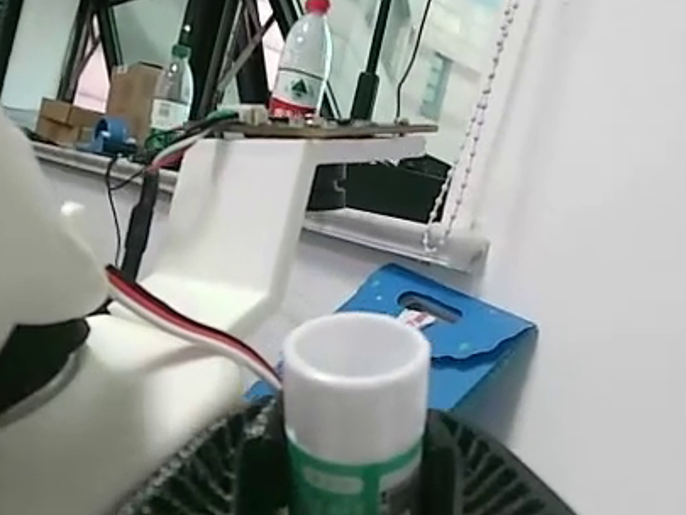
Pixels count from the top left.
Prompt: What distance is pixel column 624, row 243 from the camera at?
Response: 54.4 centimetres

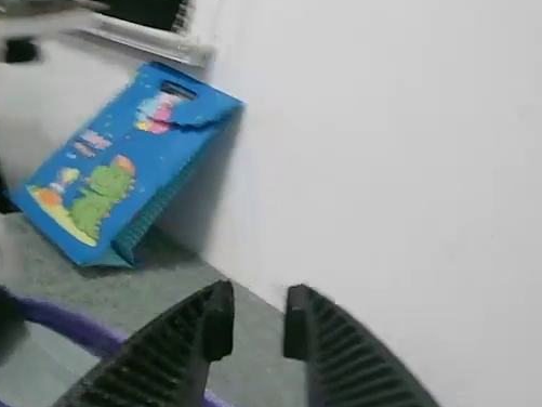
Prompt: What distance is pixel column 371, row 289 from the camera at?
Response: 50.0 centimetres

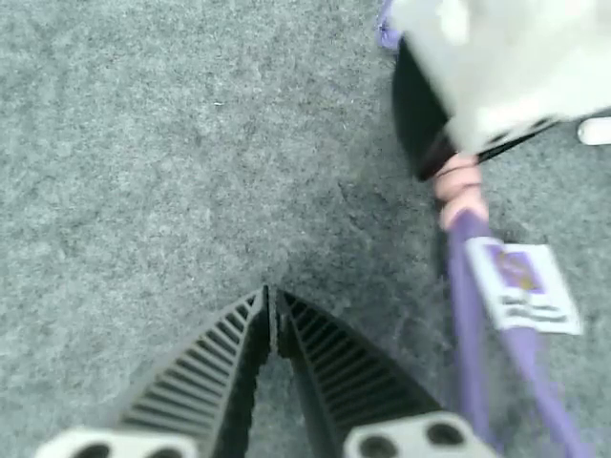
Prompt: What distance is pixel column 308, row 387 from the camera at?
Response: 9.1 centimetres

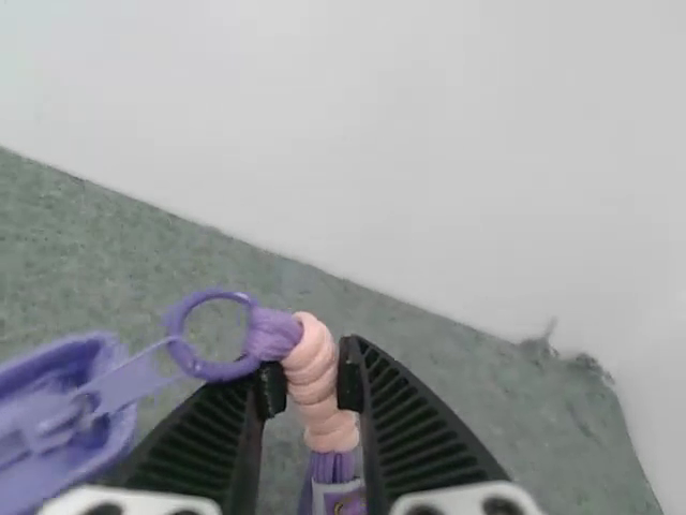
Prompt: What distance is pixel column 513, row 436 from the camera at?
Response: 45.4 centimetres

